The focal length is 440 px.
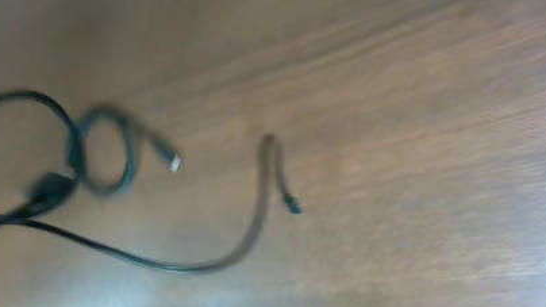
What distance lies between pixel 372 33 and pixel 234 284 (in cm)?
24.9

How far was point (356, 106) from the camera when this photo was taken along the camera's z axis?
351 mm

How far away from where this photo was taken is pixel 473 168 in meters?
0.33

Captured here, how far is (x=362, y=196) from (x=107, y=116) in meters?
0.26

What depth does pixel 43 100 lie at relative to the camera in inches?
18.40

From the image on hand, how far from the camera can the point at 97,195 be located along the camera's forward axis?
0.46m

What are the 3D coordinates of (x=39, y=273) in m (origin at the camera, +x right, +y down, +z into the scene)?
(-0.289, 0.149, 0.505)

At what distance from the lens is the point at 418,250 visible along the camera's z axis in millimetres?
348

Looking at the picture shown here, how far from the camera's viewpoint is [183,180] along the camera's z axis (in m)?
0.41

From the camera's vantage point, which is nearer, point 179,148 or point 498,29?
point 498,29

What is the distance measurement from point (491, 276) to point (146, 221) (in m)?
0.30

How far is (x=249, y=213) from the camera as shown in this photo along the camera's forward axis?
395mm

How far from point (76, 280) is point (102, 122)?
19.5cm

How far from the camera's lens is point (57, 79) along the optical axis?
456mm

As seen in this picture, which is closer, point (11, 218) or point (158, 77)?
point (158, 77)

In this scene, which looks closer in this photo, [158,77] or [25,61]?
[158,77]

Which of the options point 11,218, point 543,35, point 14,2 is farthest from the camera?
point 11,218

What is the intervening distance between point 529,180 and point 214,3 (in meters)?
0.28

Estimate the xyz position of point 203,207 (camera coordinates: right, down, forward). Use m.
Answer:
(-0.067, 0.052, 0.411)

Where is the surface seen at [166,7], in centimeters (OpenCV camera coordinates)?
(-9.7, -13.3, 39.8)

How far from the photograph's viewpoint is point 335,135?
0.36 meters

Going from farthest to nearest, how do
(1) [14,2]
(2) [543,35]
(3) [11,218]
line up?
(3) [11,218] → (1) [14,2] → (2) [543,35]

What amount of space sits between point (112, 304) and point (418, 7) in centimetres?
41.6
